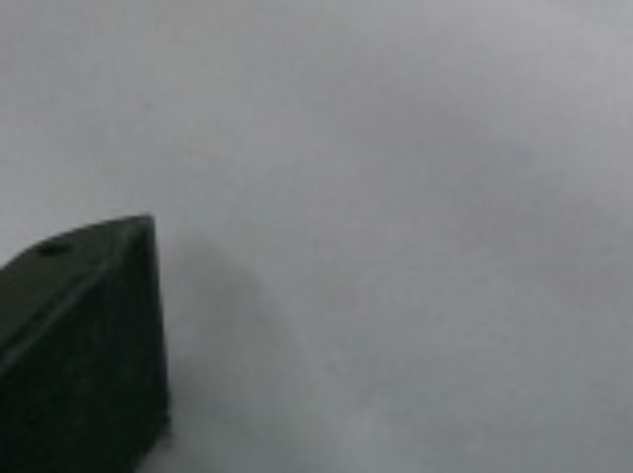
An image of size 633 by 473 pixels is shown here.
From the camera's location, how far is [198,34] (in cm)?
12.4

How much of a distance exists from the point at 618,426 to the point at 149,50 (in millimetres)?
77

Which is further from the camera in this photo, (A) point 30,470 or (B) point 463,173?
(B) point 463,173

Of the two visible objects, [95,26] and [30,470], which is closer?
[30,470]

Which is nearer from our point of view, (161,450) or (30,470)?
(30,470)

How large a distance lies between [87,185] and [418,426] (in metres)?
0.046

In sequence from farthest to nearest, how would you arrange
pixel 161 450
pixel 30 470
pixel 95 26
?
pixel 95 26, pixel 161 450, pixel 30 470

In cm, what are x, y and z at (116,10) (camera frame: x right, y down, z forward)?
(-2.7, -3.2, 12.7)

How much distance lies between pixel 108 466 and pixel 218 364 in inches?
0.80

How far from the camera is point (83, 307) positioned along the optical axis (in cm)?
7.5

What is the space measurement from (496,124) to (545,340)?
1.15 inches

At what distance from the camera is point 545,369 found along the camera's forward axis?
9.8 centimetres

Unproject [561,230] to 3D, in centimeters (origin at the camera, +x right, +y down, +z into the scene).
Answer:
(3.0, -0.1, 10.5)

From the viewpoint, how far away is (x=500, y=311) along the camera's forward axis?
102 millimetres

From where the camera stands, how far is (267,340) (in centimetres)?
10.2

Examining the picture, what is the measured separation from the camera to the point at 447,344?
0.332ft

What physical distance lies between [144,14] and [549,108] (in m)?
0.057

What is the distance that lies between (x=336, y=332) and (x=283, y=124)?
2.9cm

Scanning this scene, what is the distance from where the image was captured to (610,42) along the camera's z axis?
11.4 cm

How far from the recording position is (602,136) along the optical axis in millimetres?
109

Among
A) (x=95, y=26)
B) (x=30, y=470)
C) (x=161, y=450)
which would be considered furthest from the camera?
(x=95, y=26)

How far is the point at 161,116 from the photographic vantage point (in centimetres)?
11.0

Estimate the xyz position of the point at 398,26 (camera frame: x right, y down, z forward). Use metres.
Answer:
(0.011, -0.029, 0.120)
